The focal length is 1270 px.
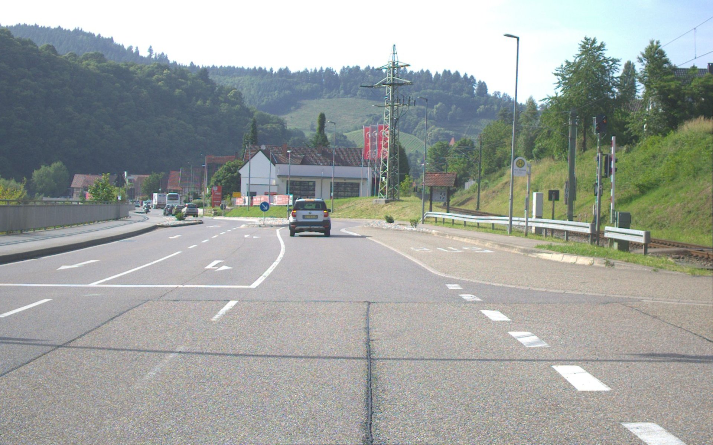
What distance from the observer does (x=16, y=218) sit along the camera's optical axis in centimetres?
4378

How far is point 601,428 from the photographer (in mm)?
8618

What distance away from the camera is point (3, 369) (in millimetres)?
11261

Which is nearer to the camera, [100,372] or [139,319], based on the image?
[100,372]

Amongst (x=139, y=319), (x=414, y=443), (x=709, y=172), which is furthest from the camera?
(x=709, y=172)

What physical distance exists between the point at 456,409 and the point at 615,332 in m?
6.05

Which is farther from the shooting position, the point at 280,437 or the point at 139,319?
the point at 139,319

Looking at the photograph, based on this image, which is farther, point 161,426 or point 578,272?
point 578,272

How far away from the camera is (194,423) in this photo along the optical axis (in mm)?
8691

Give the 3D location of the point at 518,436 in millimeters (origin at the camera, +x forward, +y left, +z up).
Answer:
(8400, -1086, -1433)

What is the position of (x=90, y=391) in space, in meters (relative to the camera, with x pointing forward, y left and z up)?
(10.06, 2.09, -1.37)

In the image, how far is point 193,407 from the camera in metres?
9.39

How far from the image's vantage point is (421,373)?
11262mm

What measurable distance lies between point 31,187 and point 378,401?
39278 mm

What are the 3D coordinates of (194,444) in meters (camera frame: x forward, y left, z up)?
(7.98, 1.00, -1.41)

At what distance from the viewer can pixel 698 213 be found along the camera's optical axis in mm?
62152

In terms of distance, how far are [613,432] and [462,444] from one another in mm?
1161

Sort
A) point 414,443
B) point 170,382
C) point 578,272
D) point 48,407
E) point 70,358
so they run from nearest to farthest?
1. point 414,443
2. point 48,407
3. point 170,382
4. point 70,358
5. point 578,272

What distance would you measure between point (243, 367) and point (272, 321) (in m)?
4.31

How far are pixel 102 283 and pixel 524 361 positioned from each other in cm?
1189

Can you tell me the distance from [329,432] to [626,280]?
16.6 metres

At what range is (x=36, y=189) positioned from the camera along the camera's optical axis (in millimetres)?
47281

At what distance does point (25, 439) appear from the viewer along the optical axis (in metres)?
8.03
